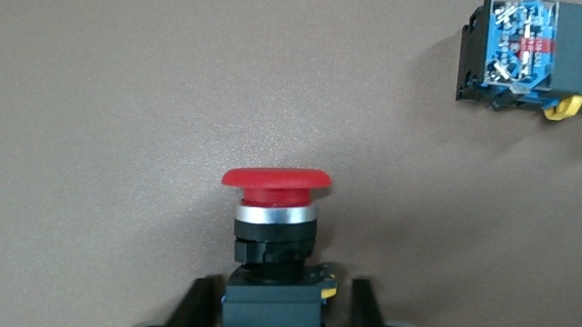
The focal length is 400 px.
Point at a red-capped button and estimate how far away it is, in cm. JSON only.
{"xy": [269, 188], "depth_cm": 13.8}
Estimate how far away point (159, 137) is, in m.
0.166
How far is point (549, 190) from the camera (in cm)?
16.4
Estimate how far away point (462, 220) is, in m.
0.163
